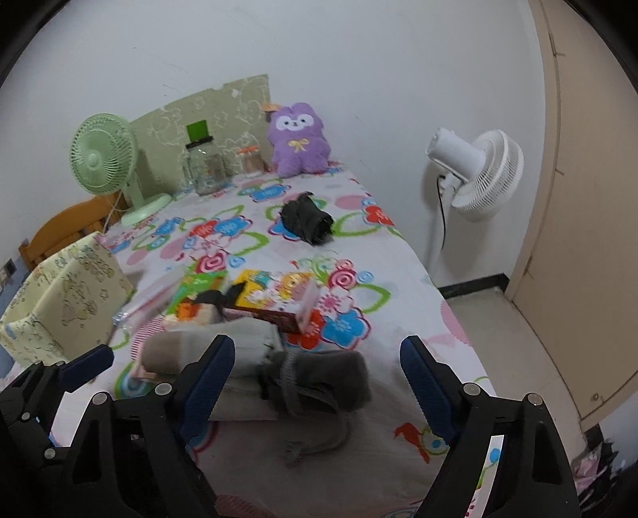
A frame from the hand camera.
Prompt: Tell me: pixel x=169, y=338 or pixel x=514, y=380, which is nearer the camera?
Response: pixel x=169, y=338

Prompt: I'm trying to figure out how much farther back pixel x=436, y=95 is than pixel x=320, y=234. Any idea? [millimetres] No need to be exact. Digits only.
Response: 269

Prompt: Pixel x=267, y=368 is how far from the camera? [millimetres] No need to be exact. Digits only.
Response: 120

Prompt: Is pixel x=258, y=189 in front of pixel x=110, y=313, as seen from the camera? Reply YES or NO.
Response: NO.

